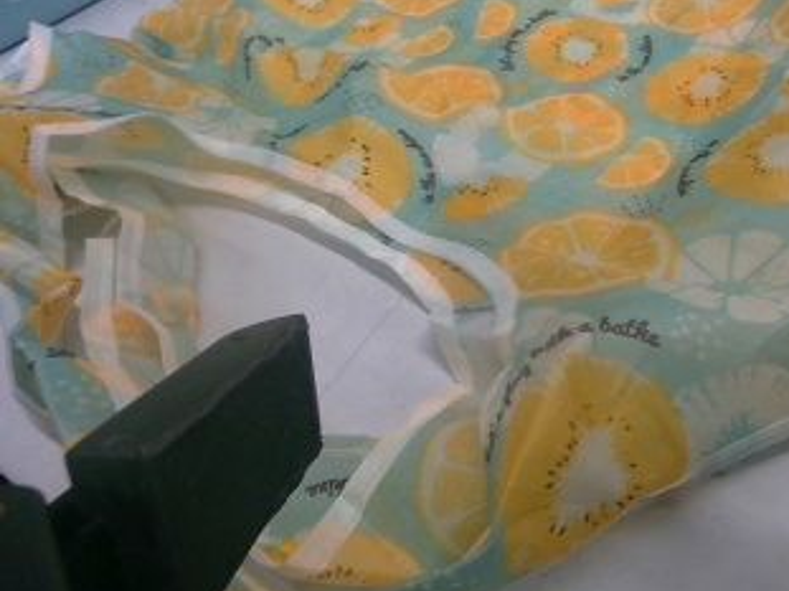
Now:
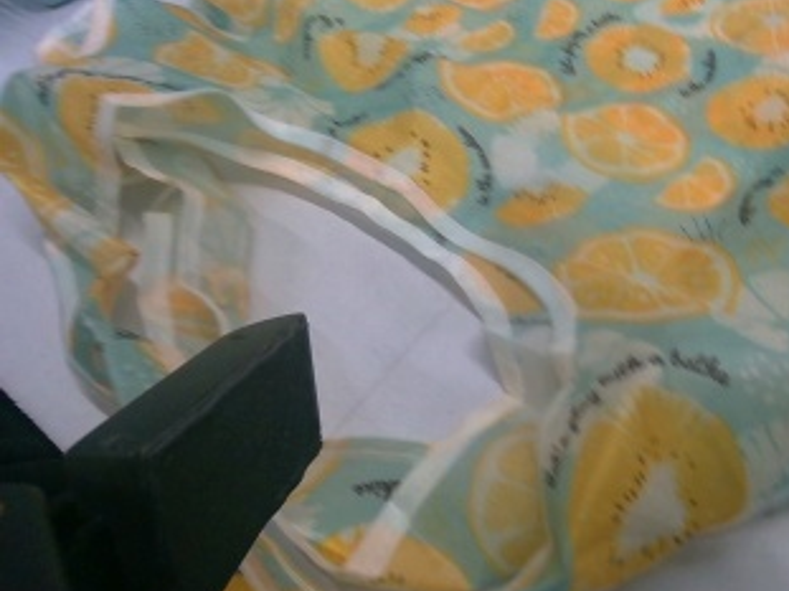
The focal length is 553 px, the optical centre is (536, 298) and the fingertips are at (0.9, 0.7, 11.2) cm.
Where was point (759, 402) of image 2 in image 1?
[692, 359]
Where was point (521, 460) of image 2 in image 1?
[466, 443]
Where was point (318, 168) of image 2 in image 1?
[262, 183]
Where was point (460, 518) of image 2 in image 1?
[409, 507]
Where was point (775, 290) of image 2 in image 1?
[711, 255]
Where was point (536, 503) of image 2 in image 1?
[481, 483]
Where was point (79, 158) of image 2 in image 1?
[18, 192]
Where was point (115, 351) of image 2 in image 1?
[46, 368]
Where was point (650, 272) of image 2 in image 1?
[591, 251]
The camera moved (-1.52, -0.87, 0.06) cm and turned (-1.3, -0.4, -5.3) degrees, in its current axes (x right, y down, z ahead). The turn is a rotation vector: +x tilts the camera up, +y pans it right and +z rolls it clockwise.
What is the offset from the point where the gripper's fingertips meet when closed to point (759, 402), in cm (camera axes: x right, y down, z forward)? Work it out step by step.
Same point in image 1: (692, 359)
Lens distortion: small
Without the rotation = (692, 359) rotated by (1.3, 0.4, 5.3) degrees = (690, 361)
Shift in x = 690 - 759 = -69 px
Pixels from centre = 690 - 536 = 154 px
Depth = (focal length × move right - pixels from centre × move ahead) / shift = (553 × (-1.52) - 154 × 0.06) / (-69) = (-840.56 - 9.24) / (-69) = -849.8 / (-69) = 12.3 cm
Right of the camera = (x - centre x) × depth / focal length = (759 - 536) × 12.3 / 553 = 5.0 cm
Down from the camera = (y - centre y) × depth / focal length = (402 - 298) × 12.3 / 553 = 2.3 cm
From the fingertips = (right, down, depth) - fingertips = (5.0, 2.3, 12.3) - (0.9, 0.7, 11.2) = (4.1, 1.6, 1.1) cm
Would the fingertips close on that exact spot? no
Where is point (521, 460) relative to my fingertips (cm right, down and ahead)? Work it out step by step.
Same point in image 1: (466, 443)
Lens distortion: small
Without the rotation = (466, 443) rotated by (1.3, 0.4, 5.3) degrees = (458, 423)
Shift in x = 458 - 521 = -63 px
Pixels from centre = 458 - 536 = -78 px
Depth = (focal length × move right - pixels from centre × move ahead) / shift = (553 × (-1.52) - (-78) × 0.06) / (-63) = (-840.56 - (-4.68)) / (-63) = -835.88 / (-63) = 13.3 cm
Right of the camera = (x - centre x) × depth / focal length = (521 - 536) × 13.3 / 553 = -0.4 cm
Down from the camera = (y - centre y) × depth / focal length = (460 - 298) × 13.3 / 553 = 3.9 cm
From the fingertips = (right, down, depth) - fingertips = (-0.4, 3.9, 13.3) - (0.9, 0.7, 11.2) = (-1.3, 3.2, 2.1) cm
Would the fingertips close on that exact spot? no
